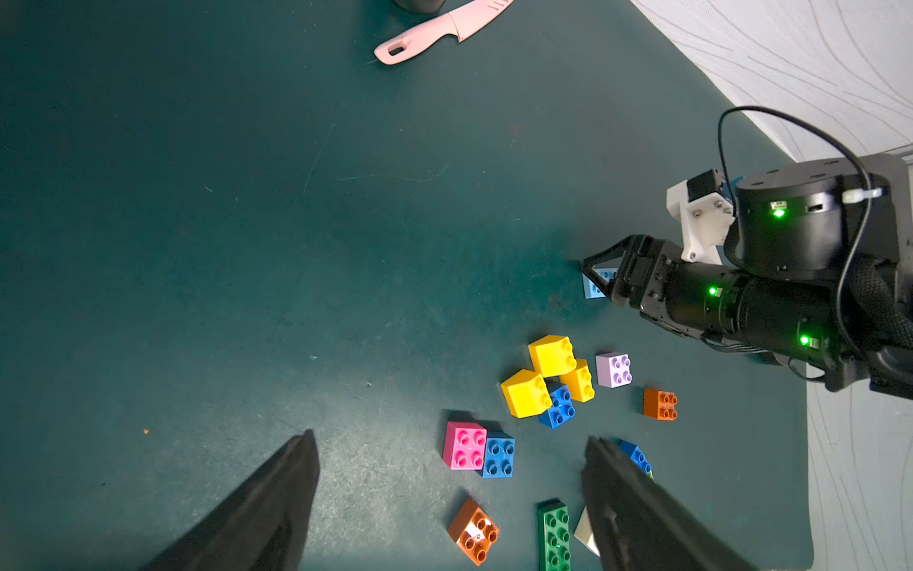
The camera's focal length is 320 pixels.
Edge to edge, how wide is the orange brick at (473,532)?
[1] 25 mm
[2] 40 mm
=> 2
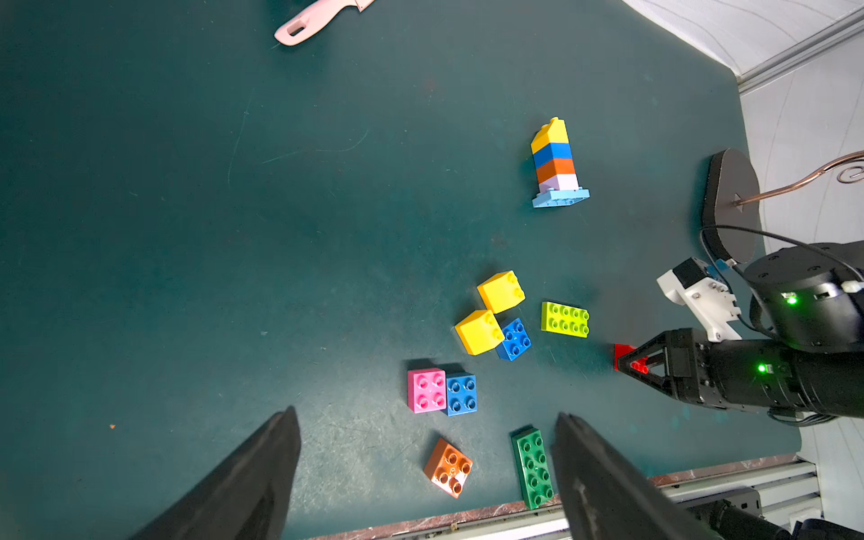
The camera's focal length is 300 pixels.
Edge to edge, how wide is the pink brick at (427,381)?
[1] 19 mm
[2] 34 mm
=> 2
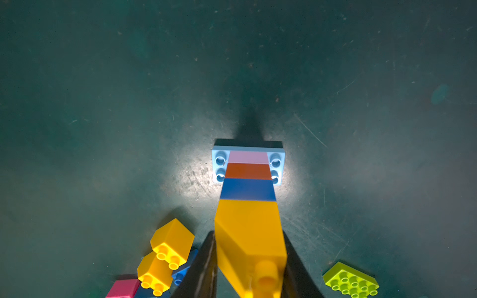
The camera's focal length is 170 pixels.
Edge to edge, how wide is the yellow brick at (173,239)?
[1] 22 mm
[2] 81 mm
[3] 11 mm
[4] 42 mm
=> 4
